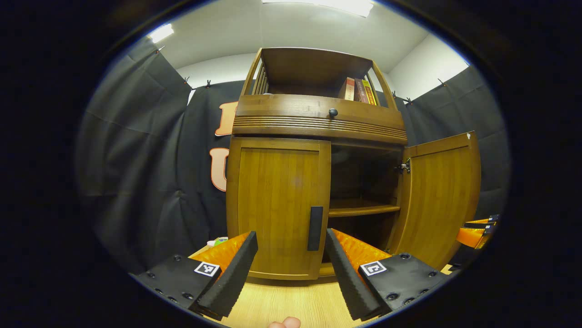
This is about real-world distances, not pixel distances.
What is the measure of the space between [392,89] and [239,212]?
7.733 feet

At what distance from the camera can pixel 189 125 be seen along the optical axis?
0.893m

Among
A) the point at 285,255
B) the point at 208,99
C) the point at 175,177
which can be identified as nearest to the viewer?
the point at 285,255

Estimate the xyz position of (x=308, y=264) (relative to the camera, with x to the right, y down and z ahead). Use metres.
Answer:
(0.060, 0.346, 0.354)

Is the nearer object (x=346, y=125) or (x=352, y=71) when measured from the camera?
(x=346, y=125)

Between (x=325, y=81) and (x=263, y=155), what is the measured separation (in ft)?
2.488

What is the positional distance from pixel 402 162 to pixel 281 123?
1.373ft

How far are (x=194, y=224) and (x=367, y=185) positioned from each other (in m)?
1.215

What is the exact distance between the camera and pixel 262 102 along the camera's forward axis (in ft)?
1.341

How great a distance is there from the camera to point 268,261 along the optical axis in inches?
14.08

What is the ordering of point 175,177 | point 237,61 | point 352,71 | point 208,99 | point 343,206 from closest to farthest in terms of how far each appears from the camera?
point 343,206
point 352,71
point 175,177
point 208,99
point 237,61

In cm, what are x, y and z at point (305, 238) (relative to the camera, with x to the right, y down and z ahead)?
(4.4, 22.9, 36.2)

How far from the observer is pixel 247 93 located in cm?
46.3

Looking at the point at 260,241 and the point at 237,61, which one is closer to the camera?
the point at 260,241

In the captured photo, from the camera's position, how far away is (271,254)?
1.178ft

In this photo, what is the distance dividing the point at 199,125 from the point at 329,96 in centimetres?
99.8

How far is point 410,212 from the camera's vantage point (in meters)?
0.317

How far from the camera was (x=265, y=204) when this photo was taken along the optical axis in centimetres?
37.2

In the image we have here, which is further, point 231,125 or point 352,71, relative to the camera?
point 231,125

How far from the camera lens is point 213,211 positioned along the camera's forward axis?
3.090 feet

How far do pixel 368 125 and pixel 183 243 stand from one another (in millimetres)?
1344

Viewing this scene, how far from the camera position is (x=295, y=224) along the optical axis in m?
0.367

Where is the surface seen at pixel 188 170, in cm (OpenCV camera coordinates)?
(-74.7, 2.7, 88.5)
